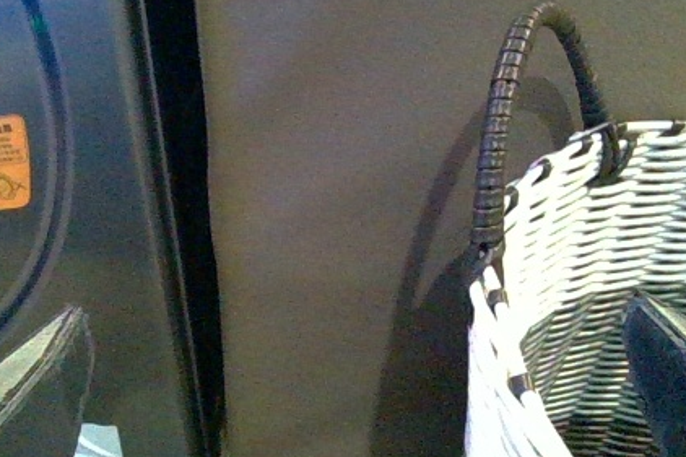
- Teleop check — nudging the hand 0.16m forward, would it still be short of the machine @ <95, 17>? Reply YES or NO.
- YES
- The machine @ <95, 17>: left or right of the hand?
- Looks like left.
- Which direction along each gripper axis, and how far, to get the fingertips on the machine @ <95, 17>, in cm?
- Move the gripper 10.5cm left, 2.5cm down and 23.9cm forward.
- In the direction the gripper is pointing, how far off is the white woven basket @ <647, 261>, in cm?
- The white woven basket @ <647, 261> is 24.2cm ahead.
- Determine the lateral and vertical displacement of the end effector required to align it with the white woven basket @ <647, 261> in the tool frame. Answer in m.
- Move the gripper 0.213m right and 0.178m down.
